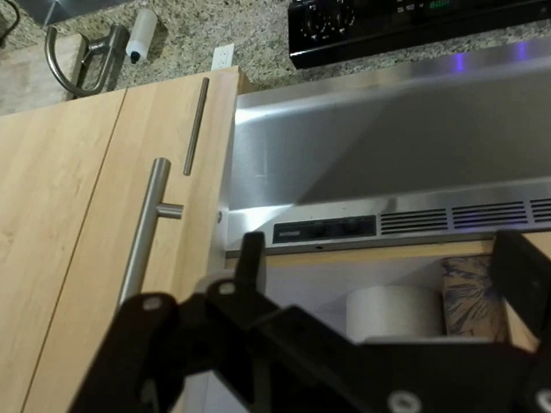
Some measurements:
Measured from the camera, is the surface at x=166, y=92 farther than the bar handle @ x=146, y=229?
A: No
B: Yes
B: Yes
what depth is the surface at x=105, y=273 at
A: 27.0 in
B: 13.1 in
A: 27.0 in
Straight-line distance, the surface at x=105, y=273 to the bar handle @ x=146, y=229?
A: 0.8 in
B: 1.3 in
C: 2.2 in
D: 3.7 in
D: 3.7 in
Has the surface at x=534, y=36 got more than 20 in of space between it and the camera?
A: Yes
B: No
A: Yes
Give me the depth of the surface at x=364, y=121.
A: 30.4 in
B: 19.7 in
B: 19.7 in
The surface at x=375, y=71 is how far from the camera?
A: 19.1 in
B: 2.8 in
C: 10.0 in
D: 5.3 in
A: 19.1 in
